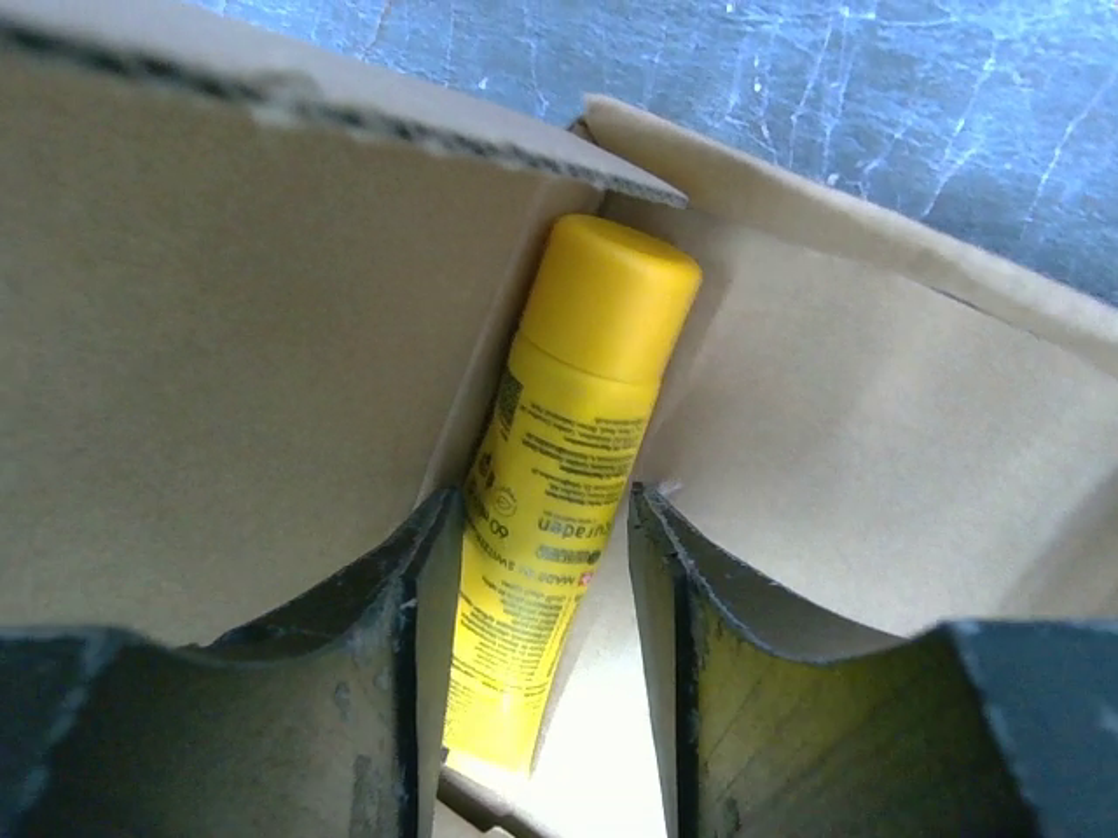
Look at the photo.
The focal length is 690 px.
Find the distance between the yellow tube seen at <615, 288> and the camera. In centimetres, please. The depth is 12.1 cm.
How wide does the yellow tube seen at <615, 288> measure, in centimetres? About 3.2 cm across.
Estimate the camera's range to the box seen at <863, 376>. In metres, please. Maybe 0.133 m.
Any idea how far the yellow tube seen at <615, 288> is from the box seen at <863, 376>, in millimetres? My estimate is 53 mm.
